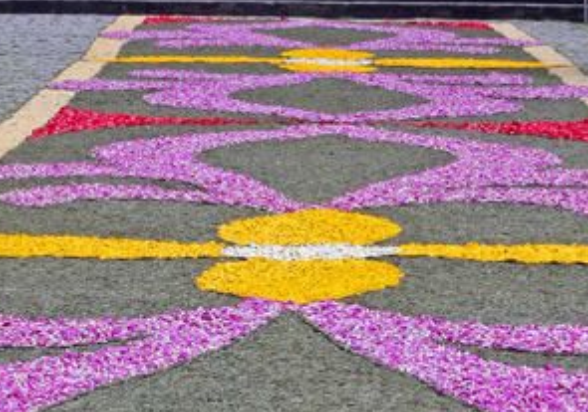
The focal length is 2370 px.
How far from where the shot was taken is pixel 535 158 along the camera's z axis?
12.9 m

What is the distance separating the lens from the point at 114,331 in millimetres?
8111

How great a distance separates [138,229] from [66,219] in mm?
438

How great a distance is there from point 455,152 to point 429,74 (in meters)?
4.52

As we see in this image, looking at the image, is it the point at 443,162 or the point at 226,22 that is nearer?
the point at 443,162

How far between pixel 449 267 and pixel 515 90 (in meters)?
7.14

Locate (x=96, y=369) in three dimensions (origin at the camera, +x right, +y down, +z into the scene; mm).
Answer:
(-626, 519, 7531)

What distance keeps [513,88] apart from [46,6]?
758 cm

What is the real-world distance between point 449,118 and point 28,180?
3.78 meters

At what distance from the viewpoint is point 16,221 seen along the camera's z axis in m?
10.6

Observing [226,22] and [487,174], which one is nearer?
[487,174]

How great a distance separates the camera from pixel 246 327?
27.0 ft

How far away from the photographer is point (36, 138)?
44.5ft

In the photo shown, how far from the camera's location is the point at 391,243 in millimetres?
10045

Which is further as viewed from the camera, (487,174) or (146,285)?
(487,174)

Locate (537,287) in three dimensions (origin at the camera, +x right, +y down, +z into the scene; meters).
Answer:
(0.92, 0.31, 9.05)

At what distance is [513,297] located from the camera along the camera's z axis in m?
8.84

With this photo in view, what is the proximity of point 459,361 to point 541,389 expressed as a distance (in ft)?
1.44

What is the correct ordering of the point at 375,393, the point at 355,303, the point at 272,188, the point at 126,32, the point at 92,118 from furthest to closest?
the point at 126,32, the point at 92,118, the point at 272,188, the point at 355,303, the point at 375,393

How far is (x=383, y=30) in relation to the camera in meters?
21.3

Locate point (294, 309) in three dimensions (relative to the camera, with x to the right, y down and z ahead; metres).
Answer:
(0.00, 0.37, 8.58)

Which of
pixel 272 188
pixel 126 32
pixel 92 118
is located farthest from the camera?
pixel 126 32

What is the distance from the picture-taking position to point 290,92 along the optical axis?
53.0 feet
